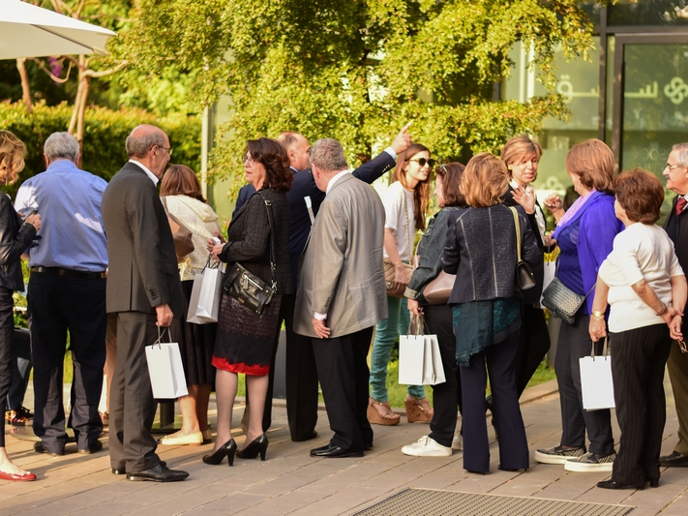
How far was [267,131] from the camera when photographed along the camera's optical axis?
58.3ft

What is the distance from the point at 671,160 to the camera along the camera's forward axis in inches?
445

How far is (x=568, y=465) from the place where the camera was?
36.3ft

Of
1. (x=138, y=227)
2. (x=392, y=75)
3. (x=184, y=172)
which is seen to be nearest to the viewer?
(x=138, y=227)

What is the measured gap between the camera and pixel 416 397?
13.9 m

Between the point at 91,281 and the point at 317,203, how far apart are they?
1789mm

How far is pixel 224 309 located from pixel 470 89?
298 inches

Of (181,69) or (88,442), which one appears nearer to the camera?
(88,442)

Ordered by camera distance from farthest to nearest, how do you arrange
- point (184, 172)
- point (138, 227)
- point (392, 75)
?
point (392, 75) > point (184, 172) > point (138, 227)

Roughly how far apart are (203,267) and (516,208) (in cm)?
254

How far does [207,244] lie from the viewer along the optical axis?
1157 centimetres

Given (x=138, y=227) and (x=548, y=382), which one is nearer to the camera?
(x=138, y=227)

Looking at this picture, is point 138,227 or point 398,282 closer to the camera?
point 138,227

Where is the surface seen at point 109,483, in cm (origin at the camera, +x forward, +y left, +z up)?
(1049, 137, -132)

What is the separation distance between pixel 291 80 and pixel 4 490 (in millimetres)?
7983

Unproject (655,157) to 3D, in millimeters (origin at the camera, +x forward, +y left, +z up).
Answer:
(24968, -4343, 1403)

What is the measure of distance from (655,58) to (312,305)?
14311 mm

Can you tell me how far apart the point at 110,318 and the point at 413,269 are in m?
2.25

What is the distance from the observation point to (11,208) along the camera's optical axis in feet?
35.2

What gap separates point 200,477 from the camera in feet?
35.3

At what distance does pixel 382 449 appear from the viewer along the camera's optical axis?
12.2 metres

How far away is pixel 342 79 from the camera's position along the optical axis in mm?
17788

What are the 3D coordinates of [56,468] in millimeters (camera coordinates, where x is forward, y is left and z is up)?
(11158, 1791, -1308)
